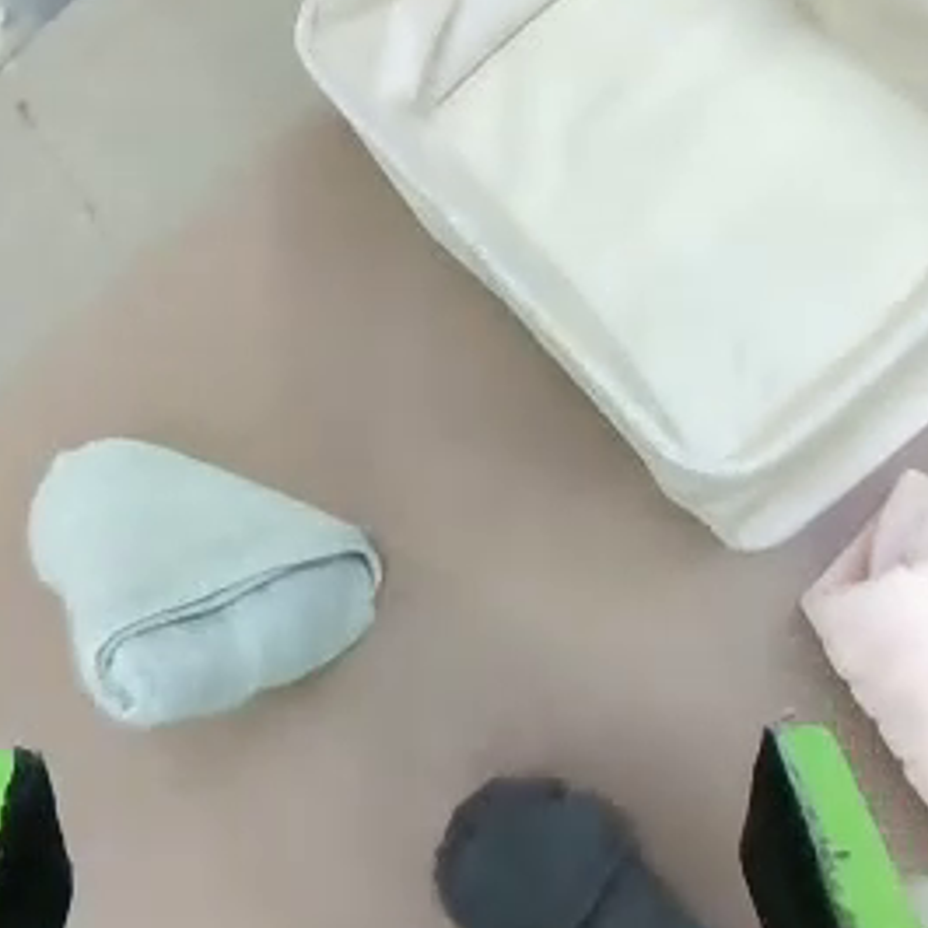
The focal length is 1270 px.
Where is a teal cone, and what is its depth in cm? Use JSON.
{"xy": [204, 583], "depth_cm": 50.2}
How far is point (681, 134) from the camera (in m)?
0.57
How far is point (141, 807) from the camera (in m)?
0.61
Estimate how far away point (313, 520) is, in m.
0.55
